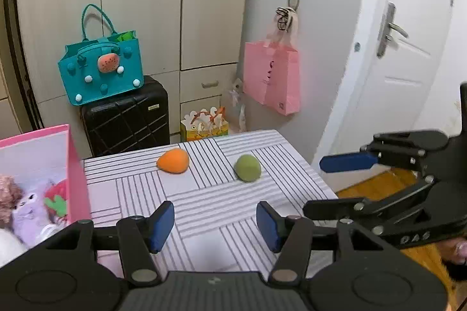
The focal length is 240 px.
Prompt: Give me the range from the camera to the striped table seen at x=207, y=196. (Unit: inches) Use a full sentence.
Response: The striped table seen at x=207, y=196 sits 14.3in from the camera.

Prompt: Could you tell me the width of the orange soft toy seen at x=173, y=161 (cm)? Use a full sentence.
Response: The estimated width of the orange soft toy seen at x=173, y=161 is 5.4cm.

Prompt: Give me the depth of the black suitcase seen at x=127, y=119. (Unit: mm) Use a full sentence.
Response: In this image, the depth of the black suitcase seen at x=127, y=119 is roughly 872mm.

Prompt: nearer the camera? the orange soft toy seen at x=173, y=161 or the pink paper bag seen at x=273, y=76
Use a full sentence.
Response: Checking the orange soft toy seen at x=173, y=161 against the pink paper bag seen at x=273, y=76, the one with less depth is the orange soft toy.

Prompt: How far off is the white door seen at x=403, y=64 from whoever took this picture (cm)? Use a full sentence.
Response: The depth of the white door seen at x=403, y=64 is 77.3cm.

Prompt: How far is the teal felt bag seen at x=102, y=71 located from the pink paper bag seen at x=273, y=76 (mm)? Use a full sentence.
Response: The direct distance between the teal felt bag seen at x=102, y=71 and the pink paper bag seen at x=273, y=76 works out to 660mm.

